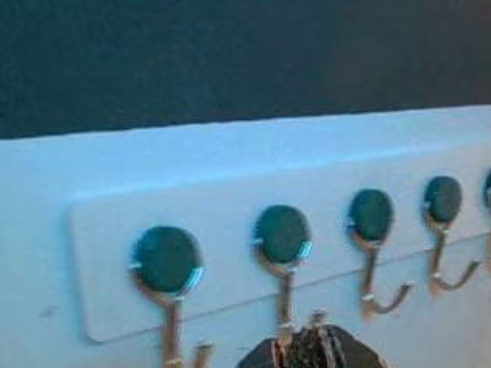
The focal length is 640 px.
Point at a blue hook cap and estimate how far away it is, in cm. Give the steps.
Location: (371, 209)
Edges: (371, 189), (371, 242)
Span in pixels = 242 - 189 = 53 px
Physical span ≈ 1.6 cm
Distance from the camera = focal length * physical span / span in pixels = 640 * 1.6 / 53 = 19.3 cm
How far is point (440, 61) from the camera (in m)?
0.215
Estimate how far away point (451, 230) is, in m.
0.225
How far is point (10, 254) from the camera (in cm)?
13.0
